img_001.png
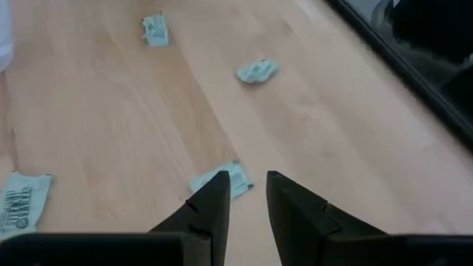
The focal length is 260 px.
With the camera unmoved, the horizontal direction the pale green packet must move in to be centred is right.
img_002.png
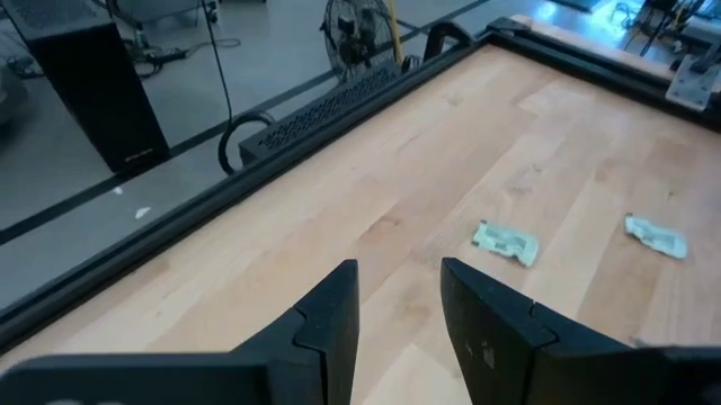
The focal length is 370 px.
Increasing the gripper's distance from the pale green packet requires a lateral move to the left.
